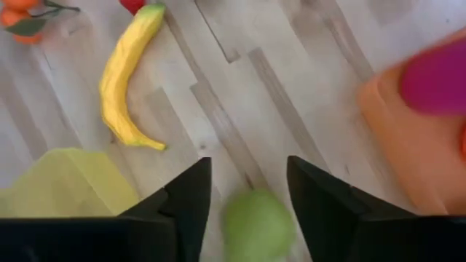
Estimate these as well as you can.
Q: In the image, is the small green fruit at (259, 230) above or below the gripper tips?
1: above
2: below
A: 2
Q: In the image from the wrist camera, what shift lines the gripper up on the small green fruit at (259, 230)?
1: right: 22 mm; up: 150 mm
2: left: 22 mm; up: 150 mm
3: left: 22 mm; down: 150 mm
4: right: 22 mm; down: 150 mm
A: 4
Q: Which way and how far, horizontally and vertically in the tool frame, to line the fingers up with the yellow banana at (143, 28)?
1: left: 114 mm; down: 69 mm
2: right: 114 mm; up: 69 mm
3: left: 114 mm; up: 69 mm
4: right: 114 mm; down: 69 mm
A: 3
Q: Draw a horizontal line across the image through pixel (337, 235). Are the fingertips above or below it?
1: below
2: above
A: 2
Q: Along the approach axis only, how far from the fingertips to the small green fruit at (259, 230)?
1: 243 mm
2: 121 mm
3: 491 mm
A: 2
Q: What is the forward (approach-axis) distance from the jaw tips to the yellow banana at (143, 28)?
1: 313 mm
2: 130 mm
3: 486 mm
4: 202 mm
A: 4
